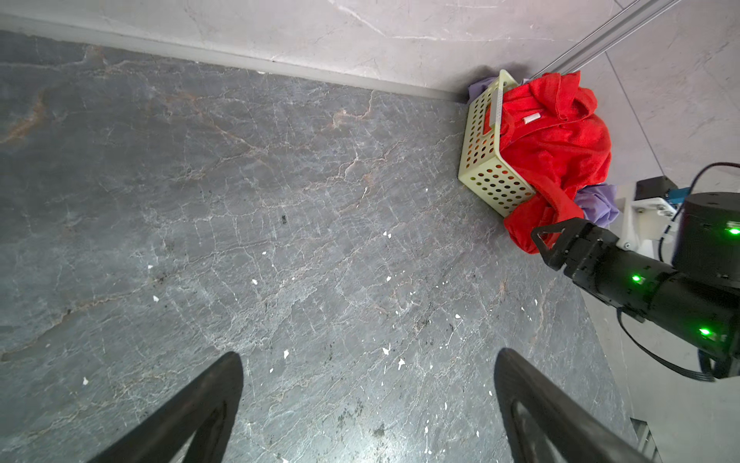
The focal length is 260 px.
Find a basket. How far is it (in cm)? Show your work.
Pixel: (486, 174)
Endpoints: (481, 94), (502, 215)
Size in pixels = √((502 − 481)² + (215 − 94)²) = 123 px
Actual size ≈ 21.7 cm
Depth = focal length × actual size ÷ size in pixels = 260 × 21.7 ÷ 123 = 45.9 cm
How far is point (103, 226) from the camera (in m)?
0.206
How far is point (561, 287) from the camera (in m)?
0.532
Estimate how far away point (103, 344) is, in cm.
18.8
